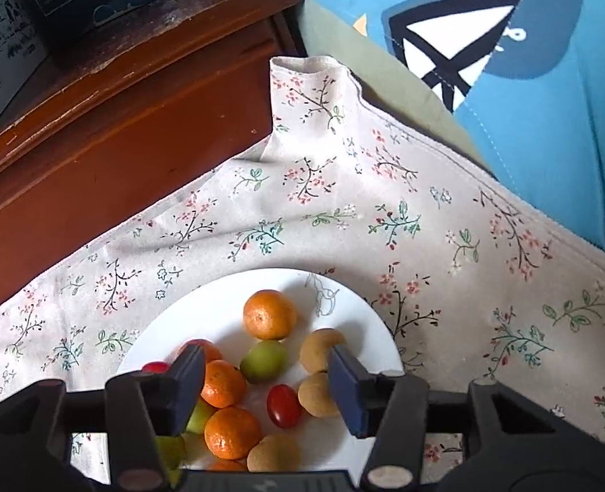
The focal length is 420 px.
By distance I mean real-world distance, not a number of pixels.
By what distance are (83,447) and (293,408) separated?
173 millimetres

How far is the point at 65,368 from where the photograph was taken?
318 millimetres

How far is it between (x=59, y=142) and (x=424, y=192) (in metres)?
0.305

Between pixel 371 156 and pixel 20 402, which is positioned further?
pixel 371 156

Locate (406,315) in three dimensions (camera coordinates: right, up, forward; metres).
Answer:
(0.069, -0.045, 0.273)

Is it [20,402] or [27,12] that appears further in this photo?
[27,12]

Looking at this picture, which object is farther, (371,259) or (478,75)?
(371,259)

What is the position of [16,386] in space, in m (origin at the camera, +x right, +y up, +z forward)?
(-0.271, -0.135, 0.322)

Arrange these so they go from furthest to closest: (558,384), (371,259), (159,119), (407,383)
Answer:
(159,119), (371,259), (558,384), (407,383)

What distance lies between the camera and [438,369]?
0.237 metres

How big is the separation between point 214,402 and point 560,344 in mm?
205

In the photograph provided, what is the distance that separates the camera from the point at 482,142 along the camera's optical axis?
19.5 cm

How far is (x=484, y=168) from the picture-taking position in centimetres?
21.2

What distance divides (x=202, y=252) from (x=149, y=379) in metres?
0.268

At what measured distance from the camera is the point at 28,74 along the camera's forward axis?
42.0 cm

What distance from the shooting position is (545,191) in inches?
6.77

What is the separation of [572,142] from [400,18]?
11.8 cm

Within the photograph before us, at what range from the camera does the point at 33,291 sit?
39.0 centimetres

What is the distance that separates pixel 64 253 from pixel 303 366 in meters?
0.299

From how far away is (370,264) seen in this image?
0.306m

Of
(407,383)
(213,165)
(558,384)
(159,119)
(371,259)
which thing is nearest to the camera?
(407,383)

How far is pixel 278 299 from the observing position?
270 mm

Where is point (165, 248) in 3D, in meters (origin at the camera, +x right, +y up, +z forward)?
(-0.122, -0.002, 0.368)
